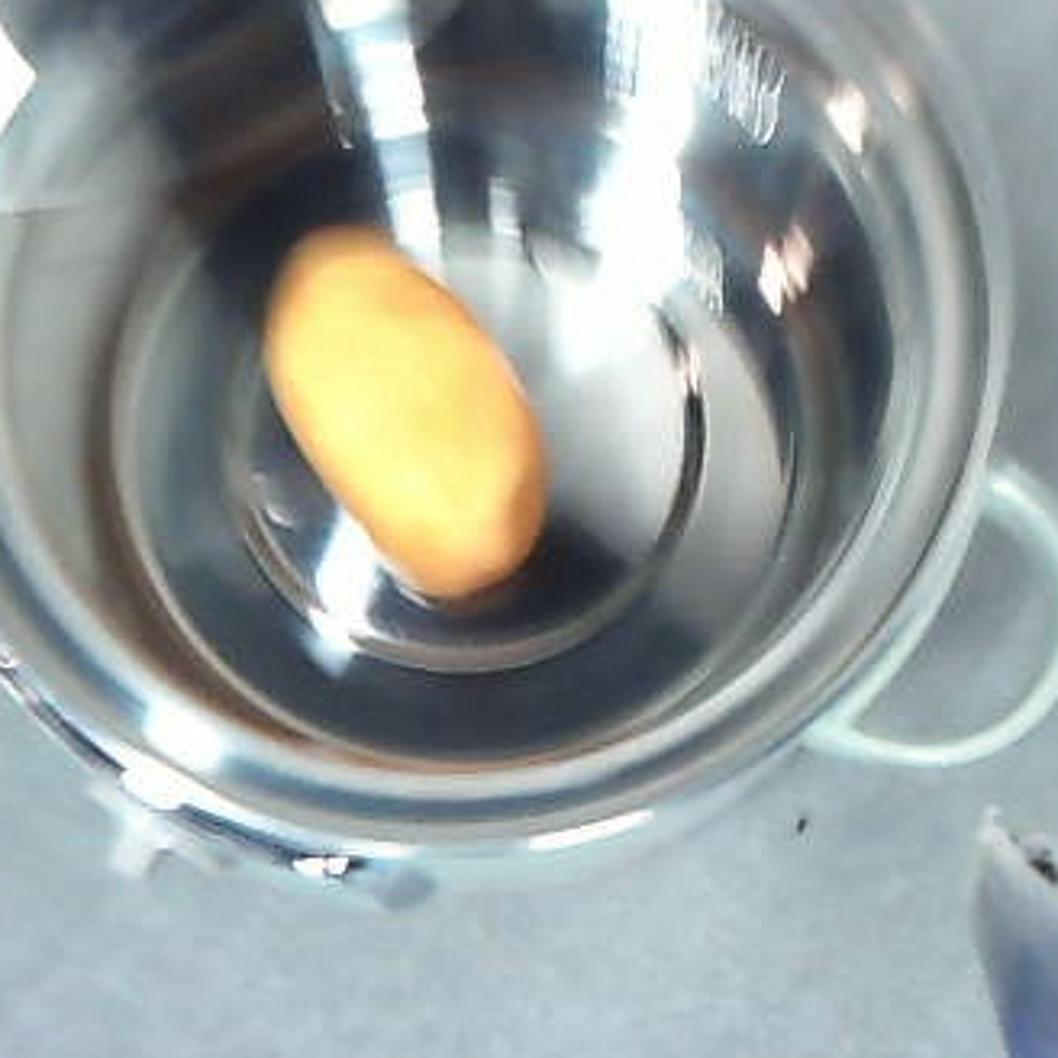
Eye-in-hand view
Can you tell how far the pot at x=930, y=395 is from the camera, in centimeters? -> The depth is 31.8 centimeters.
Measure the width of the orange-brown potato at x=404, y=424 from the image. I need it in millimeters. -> About 53 millimeters across.
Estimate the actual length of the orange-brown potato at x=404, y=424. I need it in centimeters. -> That's around 9.5 centimeters.
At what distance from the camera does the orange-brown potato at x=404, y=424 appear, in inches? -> 13.4 inches or so.
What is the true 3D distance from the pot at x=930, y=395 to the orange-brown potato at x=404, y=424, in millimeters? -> 118 millimeters or so.
